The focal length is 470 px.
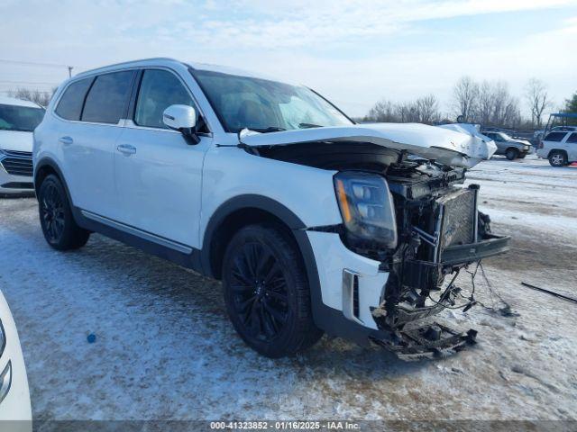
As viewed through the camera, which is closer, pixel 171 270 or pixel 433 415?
pixel 433 415

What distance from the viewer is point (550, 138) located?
79.8 feet

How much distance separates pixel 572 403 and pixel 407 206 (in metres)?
1.48

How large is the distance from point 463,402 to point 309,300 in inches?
41.2

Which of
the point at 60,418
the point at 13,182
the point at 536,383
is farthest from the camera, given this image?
the point at 13,182

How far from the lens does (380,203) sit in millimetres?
2615

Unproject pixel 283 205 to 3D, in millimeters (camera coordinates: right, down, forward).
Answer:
(-30, -63, 2854)

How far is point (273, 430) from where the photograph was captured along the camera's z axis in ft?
7.87

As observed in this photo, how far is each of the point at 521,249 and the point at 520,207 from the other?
389 cm

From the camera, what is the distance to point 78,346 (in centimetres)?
318

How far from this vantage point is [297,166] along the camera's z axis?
2865 mm

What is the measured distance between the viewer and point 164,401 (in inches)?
103

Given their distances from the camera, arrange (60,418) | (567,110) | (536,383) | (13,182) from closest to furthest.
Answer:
(60,418) → (536,383) → (13,182) → (567,110)

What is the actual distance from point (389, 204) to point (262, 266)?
3.01 feet

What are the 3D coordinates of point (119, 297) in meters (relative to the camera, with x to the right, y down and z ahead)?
(-1.45, 0.70, 4.04)

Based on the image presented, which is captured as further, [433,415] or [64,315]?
[64,315]

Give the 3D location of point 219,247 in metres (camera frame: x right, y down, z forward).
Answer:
(-0.50, 0.23, 3.42)

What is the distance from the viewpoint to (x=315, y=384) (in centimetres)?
283

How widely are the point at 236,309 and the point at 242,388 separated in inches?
23.9

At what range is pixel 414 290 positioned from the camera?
286 cm

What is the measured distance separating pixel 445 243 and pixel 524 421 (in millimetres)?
1060

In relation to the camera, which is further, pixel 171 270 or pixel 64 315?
pixel 171 270

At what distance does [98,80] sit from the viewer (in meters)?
4.83
